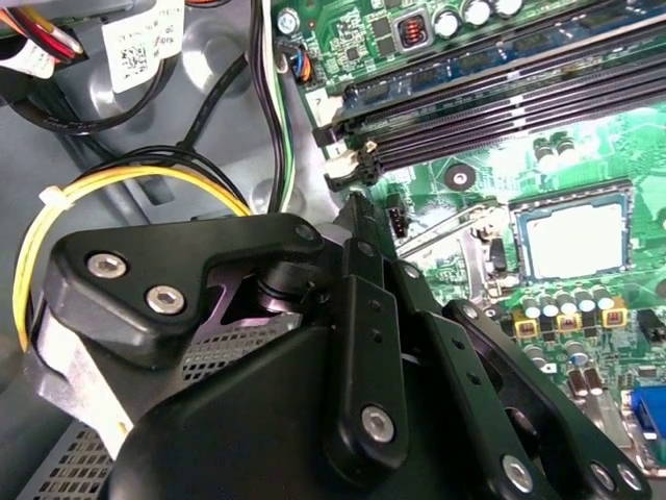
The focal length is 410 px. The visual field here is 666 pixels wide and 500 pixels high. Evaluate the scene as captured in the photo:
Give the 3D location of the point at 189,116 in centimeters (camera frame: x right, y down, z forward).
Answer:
(-6.2, -5.7, 17.9)

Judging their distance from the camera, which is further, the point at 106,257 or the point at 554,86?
the point at 554,86

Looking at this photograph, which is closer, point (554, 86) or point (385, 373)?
point (385, 373)

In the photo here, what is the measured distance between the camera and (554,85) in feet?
0.438

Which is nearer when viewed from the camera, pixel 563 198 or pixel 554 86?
pixel 554 86

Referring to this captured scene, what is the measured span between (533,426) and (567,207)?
9.3 cm

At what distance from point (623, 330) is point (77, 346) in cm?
22.1

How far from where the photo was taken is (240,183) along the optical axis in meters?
0.195

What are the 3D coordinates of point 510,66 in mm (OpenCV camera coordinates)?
(49, -50, 113)

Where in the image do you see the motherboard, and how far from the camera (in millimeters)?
(615,142), 144 millimeters

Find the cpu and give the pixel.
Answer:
(575, 236)

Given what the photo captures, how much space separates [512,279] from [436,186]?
0.058 meters

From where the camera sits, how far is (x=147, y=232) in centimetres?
8.5

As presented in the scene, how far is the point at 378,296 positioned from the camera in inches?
3.89

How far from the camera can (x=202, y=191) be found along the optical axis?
202 millimetres

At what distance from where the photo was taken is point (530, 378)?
10.2cm

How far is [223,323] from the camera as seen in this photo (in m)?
0.104

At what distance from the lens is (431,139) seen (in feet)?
0.495

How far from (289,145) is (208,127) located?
44 mm
